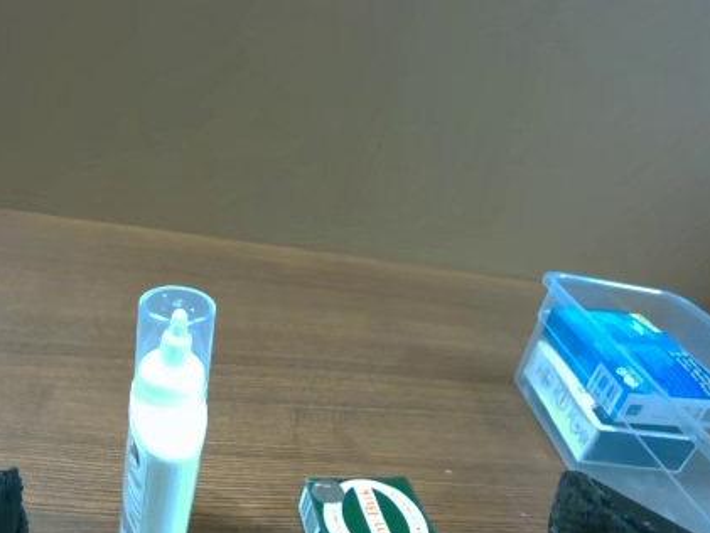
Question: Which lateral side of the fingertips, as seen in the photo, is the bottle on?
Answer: left

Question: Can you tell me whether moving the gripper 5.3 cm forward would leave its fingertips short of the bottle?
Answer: yes

